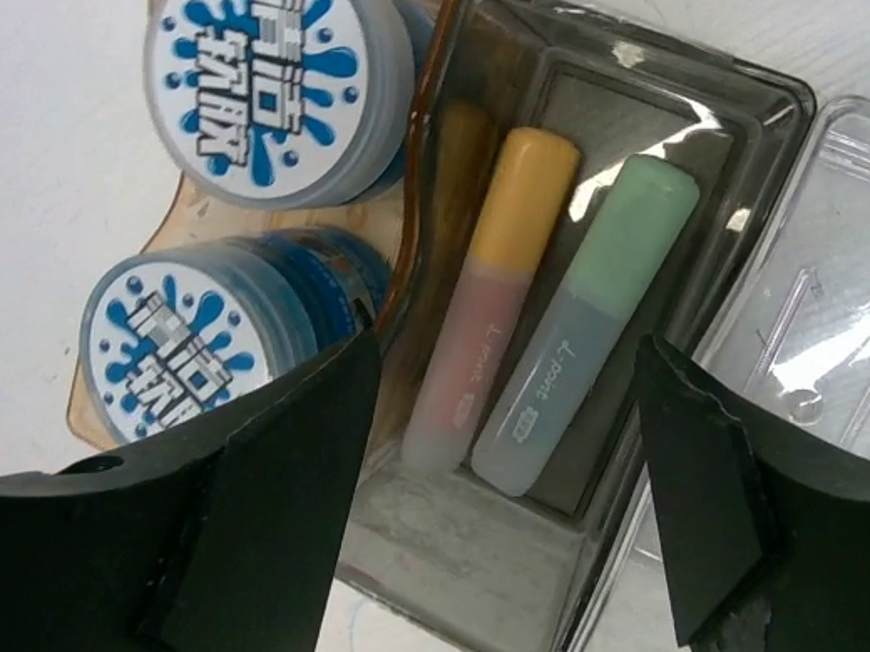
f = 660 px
if the hand moves 0.02 meters straight ahead, does it still fall short of the green-capped highlighter near x=643, y=214
Yes or no?
yes

if the hand moves 0.05 meters straight ahead, does it still fall short of the pink highlighter near x=539, y=161
Yes or no?
yes

Determine whether the gripper is lined up with the green-capped highlighter near x=643, y=214 to a tolerance of 0.02 meters. Yes or no?
no

